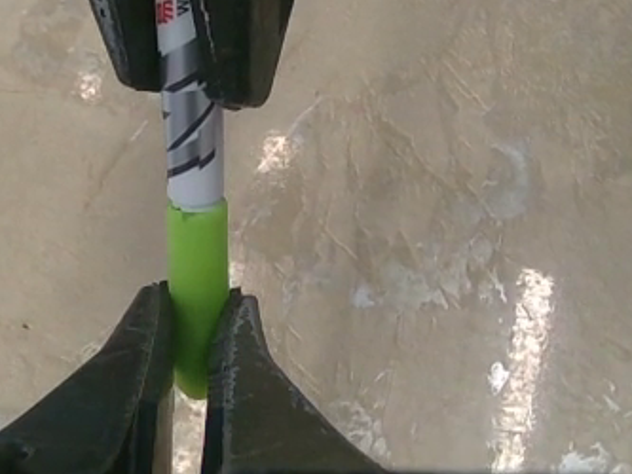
Q1. I'm checking: the spot at pixel [52, 431] further than 20 cm from the camera?
A1. no

Q2. what depth is the spot at pixel [545, 334] at
A2. I'd say 27.3 cm.

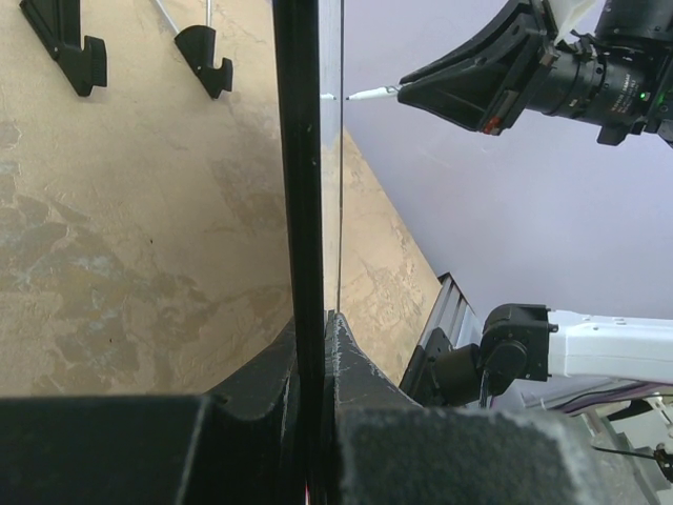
Q3. I'm checking: the spot at pixel [502, 210] further than 40 cm from the camera?
A3. yes

Q4. what depth is the spot at pixel [515, 355] at
A4. I'd say 42.1 cm.

